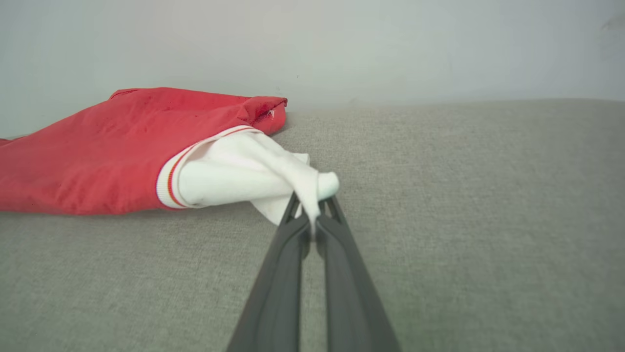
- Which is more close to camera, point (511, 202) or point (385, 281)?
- Point (385, 281)
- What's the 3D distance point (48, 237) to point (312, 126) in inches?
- 10.1 inches
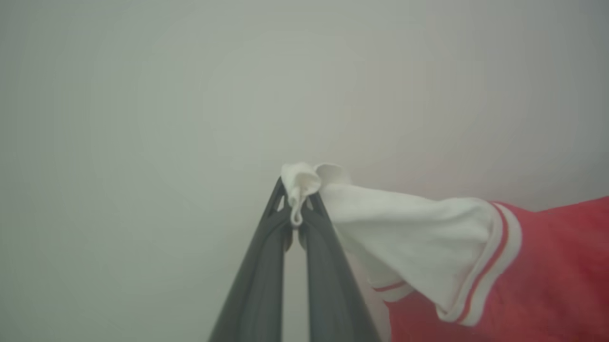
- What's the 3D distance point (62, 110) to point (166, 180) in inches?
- 6.0 inches
